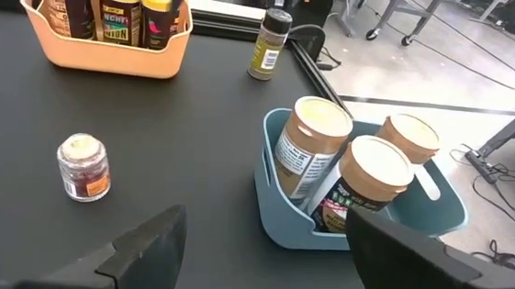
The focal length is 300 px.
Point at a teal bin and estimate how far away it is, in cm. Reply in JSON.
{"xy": [435, 216], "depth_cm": 31.8}
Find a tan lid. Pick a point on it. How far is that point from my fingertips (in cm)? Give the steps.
Where the fingertips would meet: pixel (269, 216), depth ≈ 10.9 cm
Tan lid: pixel (323, 116), depth ≈ 27.9 cm
Forward = object depth - fingertip depth = 27.9 - 10.9 = 17.0 cm
Right of the fingertips ≈ 6.8 cm
Down from the fingertips ≈ -6.6 cm
Distance = sqrt(forward^2 + right^2 + down^2) = sqrt(17.0^2 + 6.8^2 + (-6.6)^2) = 19.5 cm
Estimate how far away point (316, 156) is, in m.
0.28
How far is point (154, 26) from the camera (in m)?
0.39
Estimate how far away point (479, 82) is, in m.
3.51
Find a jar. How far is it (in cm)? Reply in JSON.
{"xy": [83, 159], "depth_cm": 24.9}
